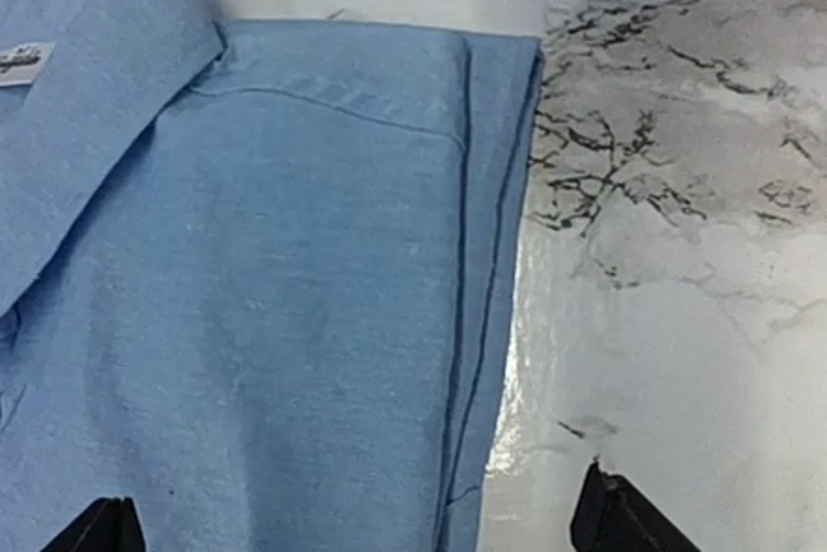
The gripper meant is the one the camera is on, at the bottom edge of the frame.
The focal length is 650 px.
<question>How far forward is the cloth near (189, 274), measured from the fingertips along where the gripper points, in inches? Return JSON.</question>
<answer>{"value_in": 2.4}</answer>
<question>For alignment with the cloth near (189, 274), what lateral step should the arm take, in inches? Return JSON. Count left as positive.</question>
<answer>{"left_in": 1.3}</answer>
